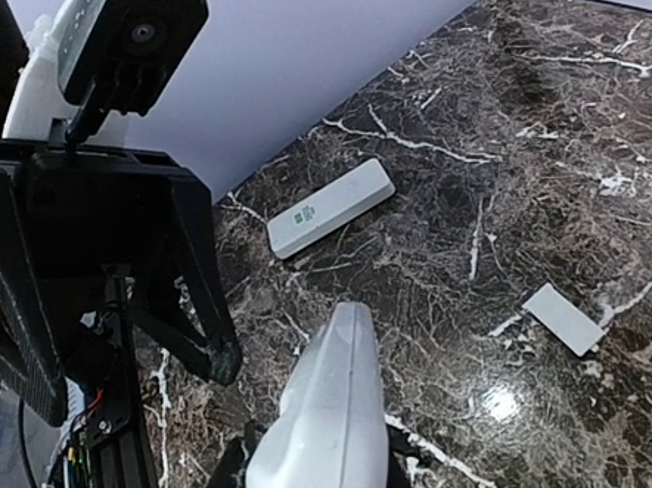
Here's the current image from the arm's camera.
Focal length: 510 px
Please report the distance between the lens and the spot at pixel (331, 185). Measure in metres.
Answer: 0.528 metres.
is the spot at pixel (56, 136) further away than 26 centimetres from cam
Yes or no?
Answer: No.
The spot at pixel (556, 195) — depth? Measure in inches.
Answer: 15.2 inches.
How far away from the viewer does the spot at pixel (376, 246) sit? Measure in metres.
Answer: 0.459 metres.
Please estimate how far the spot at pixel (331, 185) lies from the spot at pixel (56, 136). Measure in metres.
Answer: 0.376 metres.
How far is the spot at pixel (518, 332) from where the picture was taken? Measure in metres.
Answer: 0.332 metres.
